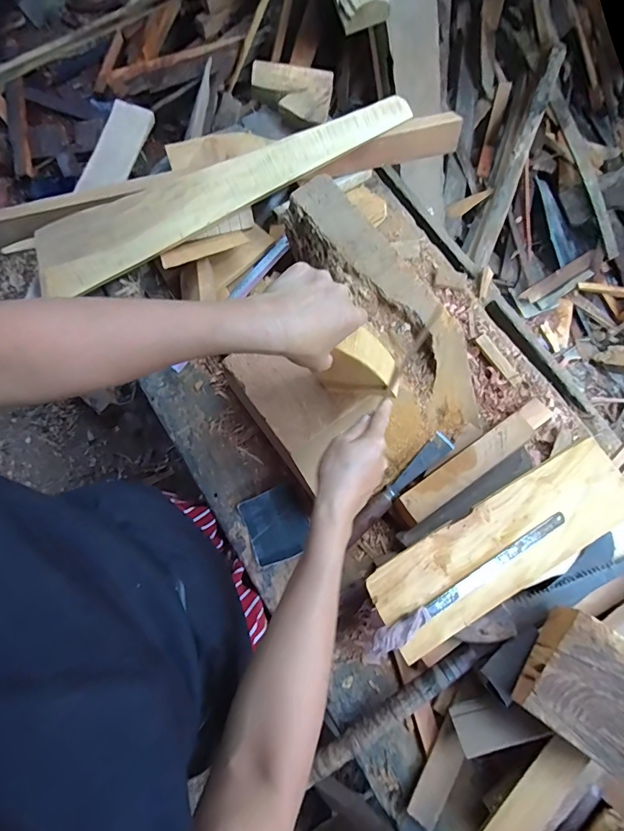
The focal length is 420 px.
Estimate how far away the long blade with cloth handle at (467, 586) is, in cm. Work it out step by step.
Endpoints: (362, 656), (564, 521)
Real size: about 33.1 cm
Size in pixels = sqrt((564 - 362)^2 + (656 - 521)^2) = 243 px
Depth = focal length * real size / size in pixels = 420 * 33.1 / 243 = 57.2 cm
